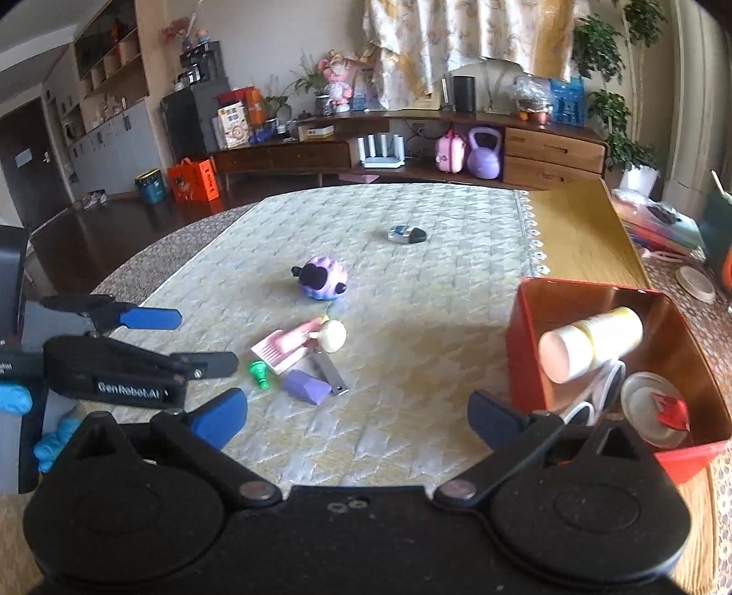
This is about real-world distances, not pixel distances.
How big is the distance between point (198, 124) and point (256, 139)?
1.685ft

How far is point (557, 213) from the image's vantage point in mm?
515

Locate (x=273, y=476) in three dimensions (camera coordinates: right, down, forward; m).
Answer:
(-0.064, 0.123, 0.229)

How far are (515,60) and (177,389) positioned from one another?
182.5 cm

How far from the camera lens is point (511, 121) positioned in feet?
4.472

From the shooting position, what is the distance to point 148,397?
0.148 meters

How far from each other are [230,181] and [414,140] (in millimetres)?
1407

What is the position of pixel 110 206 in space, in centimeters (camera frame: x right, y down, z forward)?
(-283.4, -120.3, 298.1)

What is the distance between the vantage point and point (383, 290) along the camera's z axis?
393mm

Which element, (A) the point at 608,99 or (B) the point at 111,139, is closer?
(A) the point at 608,99

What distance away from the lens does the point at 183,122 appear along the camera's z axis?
2.072 meters

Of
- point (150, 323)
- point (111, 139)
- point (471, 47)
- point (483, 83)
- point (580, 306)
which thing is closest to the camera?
point (150, 323)

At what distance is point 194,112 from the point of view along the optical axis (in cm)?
197.5

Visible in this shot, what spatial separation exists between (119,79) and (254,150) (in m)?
2.185

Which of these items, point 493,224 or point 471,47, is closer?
point 493,224

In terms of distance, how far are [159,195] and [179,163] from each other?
337 millimetres

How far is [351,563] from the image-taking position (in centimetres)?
4.0

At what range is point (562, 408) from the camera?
0.241 metres

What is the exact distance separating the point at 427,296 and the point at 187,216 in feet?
7.367

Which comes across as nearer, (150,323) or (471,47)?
(150,323)

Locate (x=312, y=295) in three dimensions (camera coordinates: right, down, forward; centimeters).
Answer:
(-5.1, -1.7, 36.7)

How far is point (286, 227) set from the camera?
562mm

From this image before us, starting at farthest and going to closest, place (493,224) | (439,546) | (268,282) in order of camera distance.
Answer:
(493,224) → (268,282) → (439,546)
